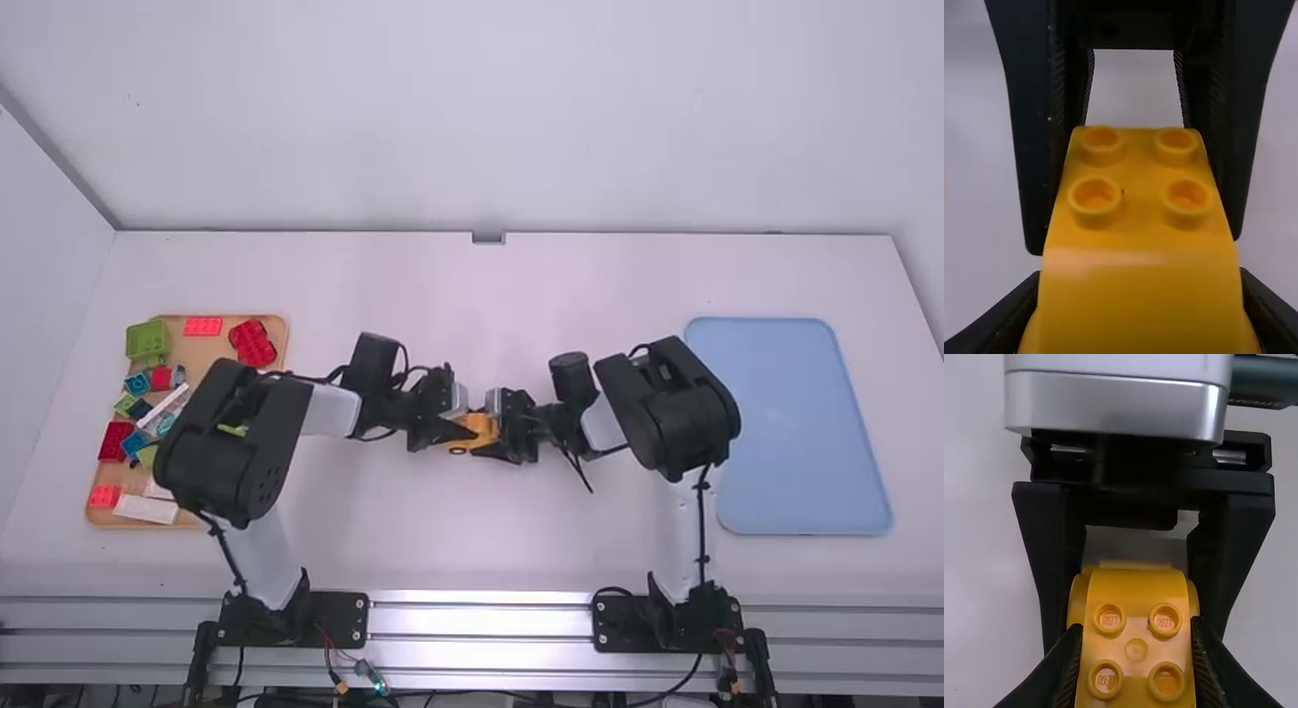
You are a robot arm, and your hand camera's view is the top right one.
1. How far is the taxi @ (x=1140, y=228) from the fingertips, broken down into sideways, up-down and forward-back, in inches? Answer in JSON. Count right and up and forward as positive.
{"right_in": 0.0, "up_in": 1.7, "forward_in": -1.1}
